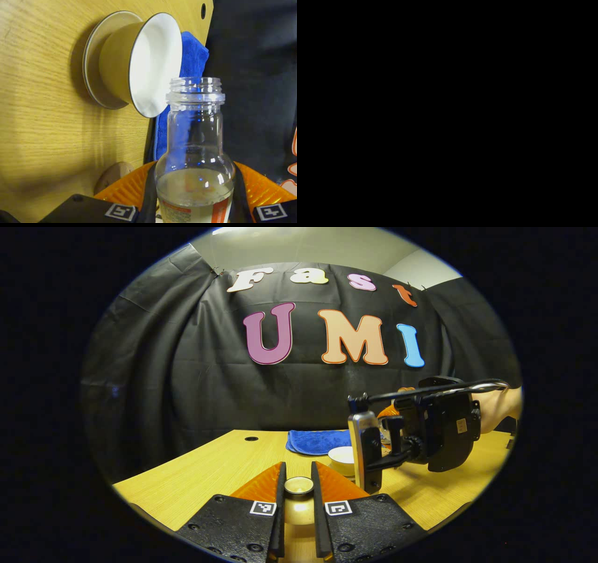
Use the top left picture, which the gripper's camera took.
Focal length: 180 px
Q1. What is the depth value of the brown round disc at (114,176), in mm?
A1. Close to 153 mm.

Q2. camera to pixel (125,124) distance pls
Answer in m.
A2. That's 0.181 m.

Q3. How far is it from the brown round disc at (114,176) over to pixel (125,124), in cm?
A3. The distance is about 6.2 cm.

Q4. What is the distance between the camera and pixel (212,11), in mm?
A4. About 529 mm.

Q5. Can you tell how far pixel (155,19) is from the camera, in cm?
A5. I'd say 8.9 cm.

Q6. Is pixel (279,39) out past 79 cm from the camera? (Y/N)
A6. N

